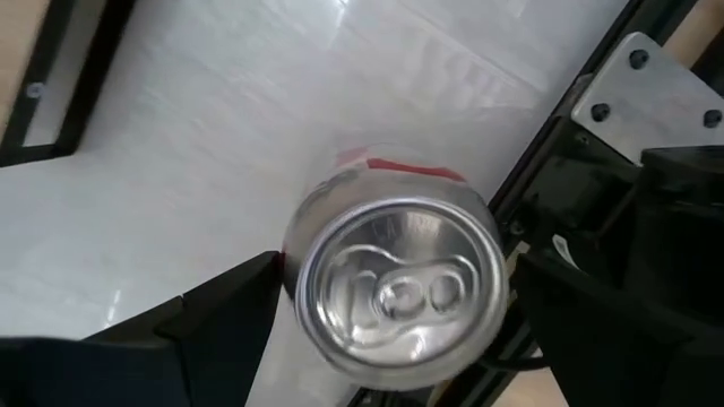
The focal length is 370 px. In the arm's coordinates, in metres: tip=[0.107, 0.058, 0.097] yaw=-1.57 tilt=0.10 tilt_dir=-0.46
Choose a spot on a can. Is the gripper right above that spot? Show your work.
Can: pixel (396, 278)
Where the gripper would land: (398, 268)
Gap right in the image ≈ -0.003 m
Gap up in the image ≈ 0.007 m (as if seen from straight overhead; perspective puts the point's pixel below the landing spot)
Image right, in the arm's axes = (cos(yaw), sin(yaw)) = (cos(-1.57), sin(-1.57)) = (0.001, -1.000)
Image up, in the arm's axes = (-sin(yaw), cos(yaw)) = (1.000, 0.001)
Move = gap right × image right + gap up × image up = -0.003 × (0.001, -1.000) + 0.007 × (1.000, 0.001) = (0.007, 0.003) m
Goal = tip + move = (0.107, 0.058) + (0.007, 0.003) = (0.114, 0.061) m
Length of the move = √(0.007² + 0.003²) = 0.008 m
Lined up (within 0.02 m)? 0.008 < 0.02, so yes
